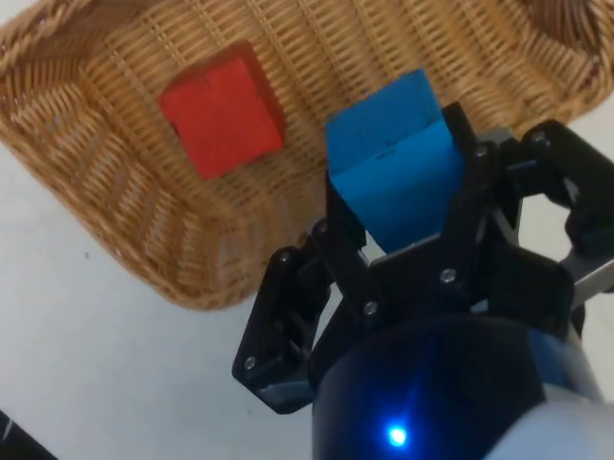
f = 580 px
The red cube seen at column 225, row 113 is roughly 58 millimeters across.
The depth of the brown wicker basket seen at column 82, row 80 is 342 millimeters.
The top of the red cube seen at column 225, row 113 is 68 millimeters above the table.
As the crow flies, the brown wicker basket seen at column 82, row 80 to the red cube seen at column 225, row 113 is 105 millimeters.
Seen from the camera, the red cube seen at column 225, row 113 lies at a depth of 295 millimeters.
